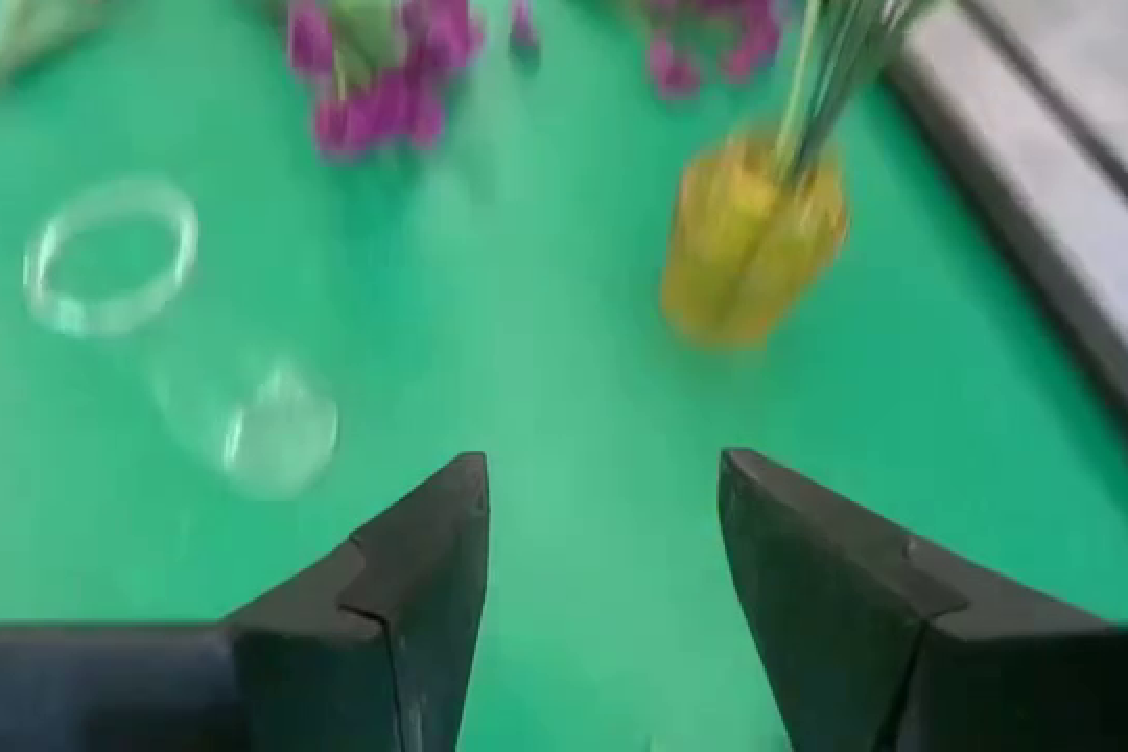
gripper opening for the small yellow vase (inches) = 2.7
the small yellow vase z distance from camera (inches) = 10.8
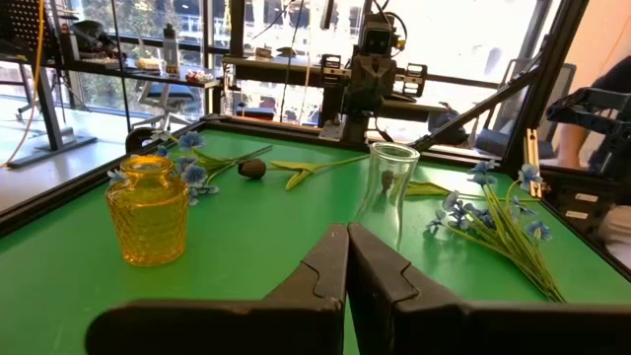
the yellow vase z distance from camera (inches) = 11.5
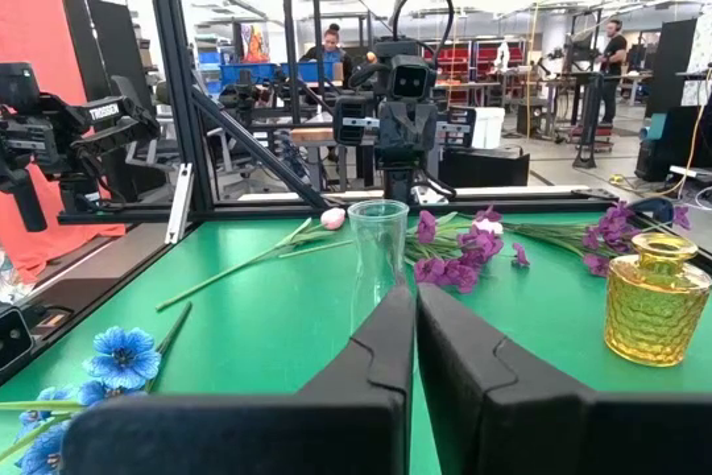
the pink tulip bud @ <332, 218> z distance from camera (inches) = 27.3
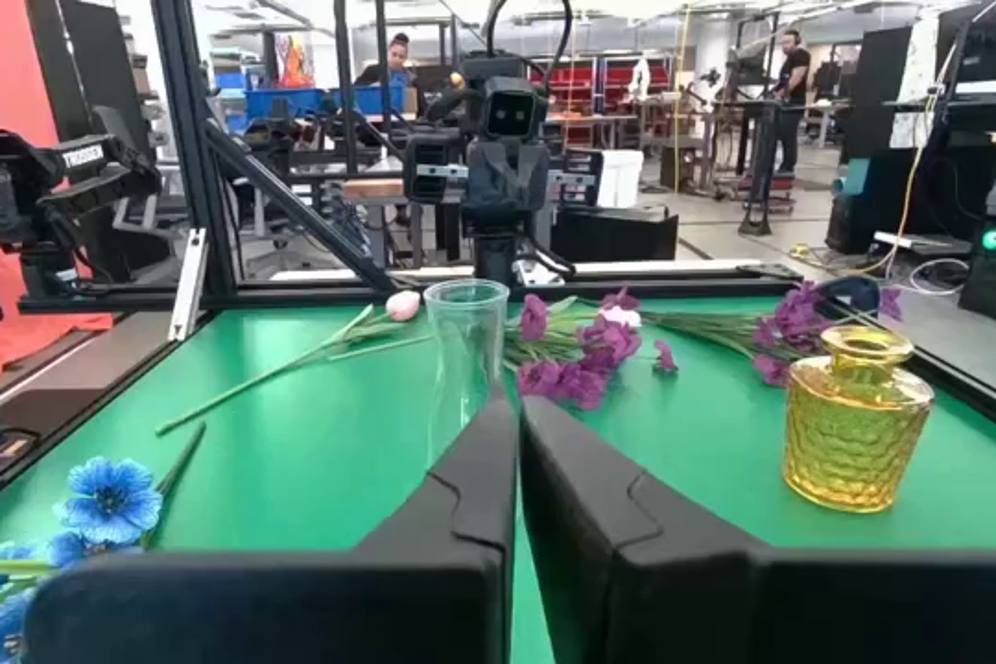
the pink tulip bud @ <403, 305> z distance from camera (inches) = 27.3
